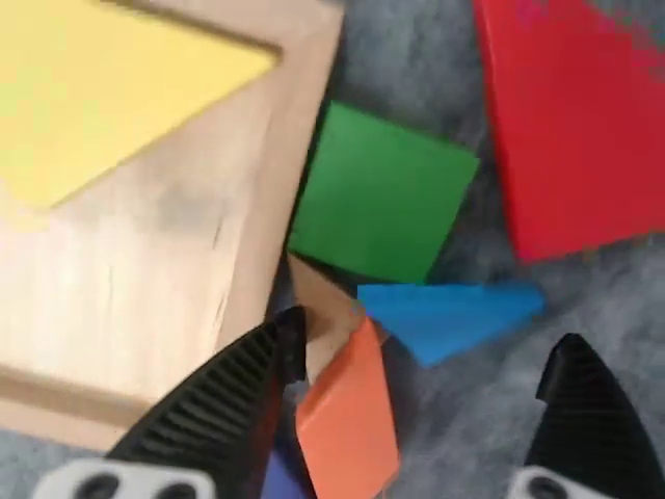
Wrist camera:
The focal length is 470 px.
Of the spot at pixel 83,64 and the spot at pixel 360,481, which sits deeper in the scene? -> The spot at pixel 360,481
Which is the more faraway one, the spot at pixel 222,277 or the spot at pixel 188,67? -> The spot at pixel 222,277
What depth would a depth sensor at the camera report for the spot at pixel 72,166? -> 0.108 m
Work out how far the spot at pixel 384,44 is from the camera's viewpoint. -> 0.105 m
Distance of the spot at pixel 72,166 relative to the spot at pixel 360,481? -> 0.110 m
